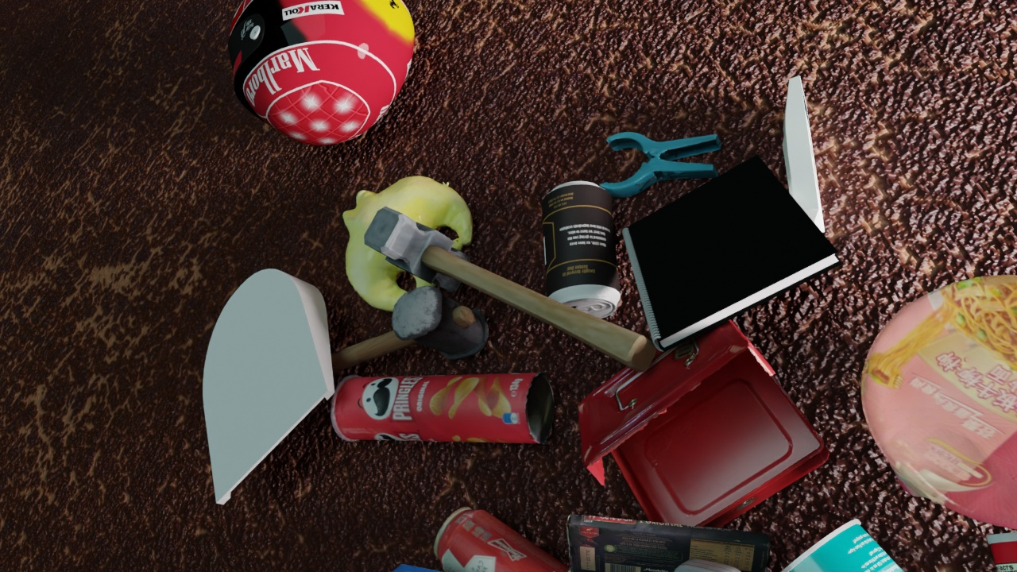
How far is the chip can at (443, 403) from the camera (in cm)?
74.5
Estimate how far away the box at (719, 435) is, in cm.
60.4
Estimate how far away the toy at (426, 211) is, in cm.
85.6
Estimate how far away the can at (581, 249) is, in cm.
72.9
